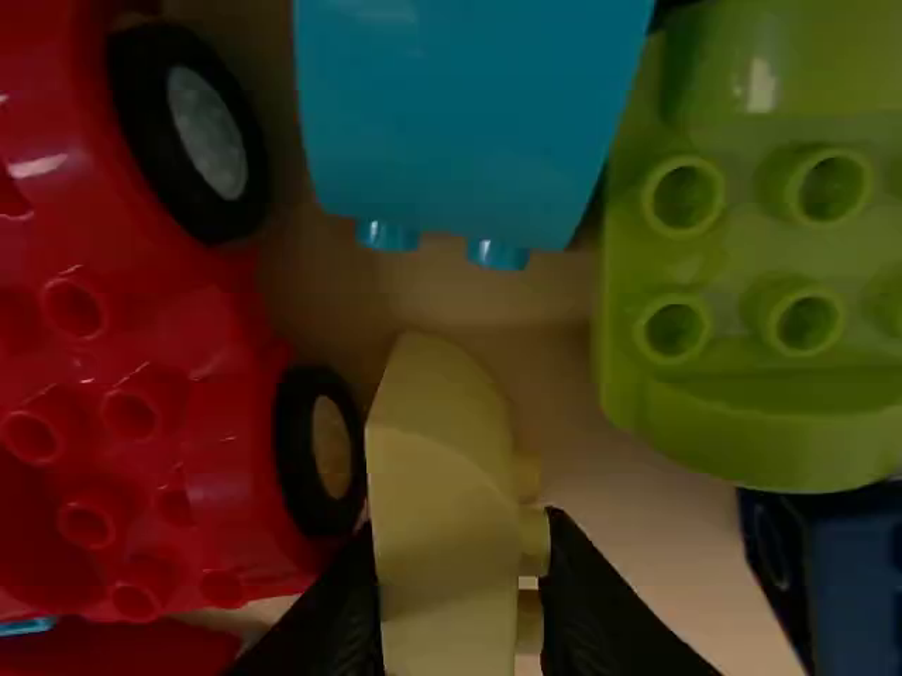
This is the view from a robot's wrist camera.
- the green curved block near (677, 400) lateral position vs fingertips (m; use signs: + is right): +0.027
- gripper aim correction toward the blue curved block near (465, 113) (m; count right and up as positive): +0.000, +0.069
- the pale yellow curved block near (444, 551) left-right offset from the fingertips (m; positive means right): -0.003
